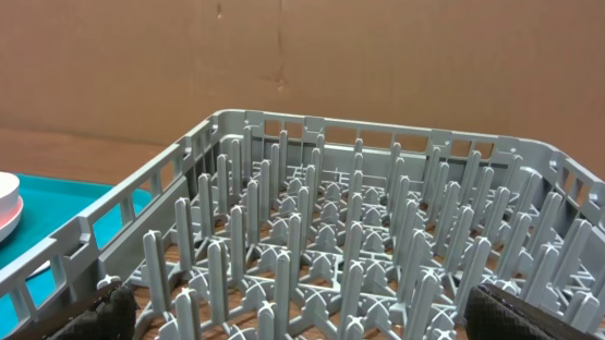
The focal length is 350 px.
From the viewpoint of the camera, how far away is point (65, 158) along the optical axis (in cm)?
60.0

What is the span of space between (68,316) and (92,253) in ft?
0.800

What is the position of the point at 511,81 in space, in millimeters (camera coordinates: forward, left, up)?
(520, -308, 131)

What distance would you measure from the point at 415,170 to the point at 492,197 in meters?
0.104

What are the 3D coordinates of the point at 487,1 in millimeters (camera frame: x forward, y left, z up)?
(486, -255, 232)

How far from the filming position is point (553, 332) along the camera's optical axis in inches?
2.58

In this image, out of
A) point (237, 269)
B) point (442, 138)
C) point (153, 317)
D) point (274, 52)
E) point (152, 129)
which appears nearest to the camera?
point (153, 317)

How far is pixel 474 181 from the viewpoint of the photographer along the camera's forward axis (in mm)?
482

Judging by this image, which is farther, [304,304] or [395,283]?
[395,283]

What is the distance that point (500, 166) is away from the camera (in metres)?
0.491

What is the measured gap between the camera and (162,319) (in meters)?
0.297

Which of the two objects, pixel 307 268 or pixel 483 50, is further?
pixel 483 50

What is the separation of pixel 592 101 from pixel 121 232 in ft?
2.092

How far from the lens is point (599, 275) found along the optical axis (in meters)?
0.322

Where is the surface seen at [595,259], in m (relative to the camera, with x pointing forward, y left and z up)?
(0.338, -0.282, -0.086)

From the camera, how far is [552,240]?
1.275 ft

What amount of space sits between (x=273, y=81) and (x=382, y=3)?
202 millimetres

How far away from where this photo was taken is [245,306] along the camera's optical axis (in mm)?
301

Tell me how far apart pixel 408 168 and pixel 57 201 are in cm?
48.0

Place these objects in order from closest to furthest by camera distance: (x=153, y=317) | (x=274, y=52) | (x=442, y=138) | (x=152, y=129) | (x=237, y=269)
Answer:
(x=153, y=317) → (x=237, y=269) → (x=442, y=138) → (x=274, y=52) → (x=152, y=129)

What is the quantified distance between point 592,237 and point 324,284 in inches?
10.34

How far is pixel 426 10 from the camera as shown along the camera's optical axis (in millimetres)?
503

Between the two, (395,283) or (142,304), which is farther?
(395,283)
